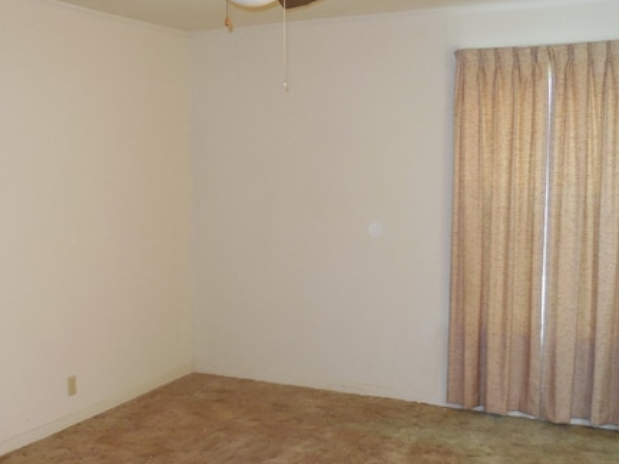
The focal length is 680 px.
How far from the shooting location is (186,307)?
5070 millimetres

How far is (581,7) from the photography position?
3912mm

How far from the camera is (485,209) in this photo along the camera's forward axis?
13.5ft

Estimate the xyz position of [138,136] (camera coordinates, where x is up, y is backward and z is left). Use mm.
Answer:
(641, -4522, 1153)

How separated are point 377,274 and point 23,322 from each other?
7.26 ft

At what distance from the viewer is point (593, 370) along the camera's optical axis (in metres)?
3.92

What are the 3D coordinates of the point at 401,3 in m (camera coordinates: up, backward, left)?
(1.35, -4.04, -0.54)

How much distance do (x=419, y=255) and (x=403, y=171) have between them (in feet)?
1.82

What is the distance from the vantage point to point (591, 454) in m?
3.64

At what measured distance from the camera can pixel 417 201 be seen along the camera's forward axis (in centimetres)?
436

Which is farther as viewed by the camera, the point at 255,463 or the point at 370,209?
the point at 370,209

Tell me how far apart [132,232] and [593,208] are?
286 cm

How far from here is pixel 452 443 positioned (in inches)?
149

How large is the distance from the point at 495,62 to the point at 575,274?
51.8 inches

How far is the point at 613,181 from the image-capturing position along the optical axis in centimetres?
381

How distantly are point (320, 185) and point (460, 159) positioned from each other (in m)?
0.98

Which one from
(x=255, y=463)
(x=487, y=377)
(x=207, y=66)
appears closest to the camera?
(x=255, y=463)

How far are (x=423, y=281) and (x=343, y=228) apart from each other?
64 centimetres

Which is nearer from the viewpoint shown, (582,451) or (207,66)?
(582,451)

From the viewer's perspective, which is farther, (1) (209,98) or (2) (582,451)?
(1) (209,98)

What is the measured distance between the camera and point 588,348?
3.94 metres

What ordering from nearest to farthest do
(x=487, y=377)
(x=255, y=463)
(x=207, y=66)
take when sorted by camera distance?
(x=255, y=463) → (x=487, y=377) → (x=207, y=66)

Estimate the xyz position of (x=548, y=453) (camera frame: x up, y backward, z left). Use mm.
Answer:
(-1192, -3653, -1282)
